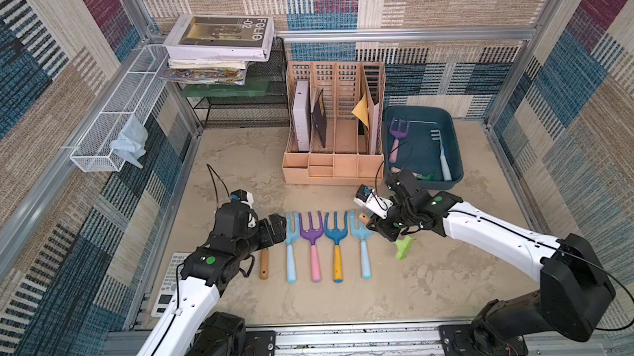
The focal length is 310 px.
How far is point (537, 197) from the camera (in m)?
1.017
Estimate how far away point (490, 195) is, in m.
1.027
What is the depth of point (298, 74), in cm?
110.5
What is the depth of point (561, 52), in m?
0.890
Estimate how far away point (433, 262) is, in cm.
88.6
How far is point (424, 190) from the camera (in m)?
0.677
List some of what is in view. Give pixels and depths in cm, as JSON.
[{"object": "purple rake pink handle", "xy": [313, 235], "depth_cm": 93.3}, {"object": "blue rake yellow handle", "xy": [336, 235], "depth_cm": 93.6}, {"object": "white book in organizer", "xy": [301, 108], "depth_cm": 98.6}, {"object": "dark thin book", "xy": [319, 112], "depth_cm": 113.0}]
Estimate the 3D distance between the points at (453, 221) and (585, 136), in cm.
53.1
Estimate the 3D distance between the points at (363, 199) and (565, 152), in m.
0.617
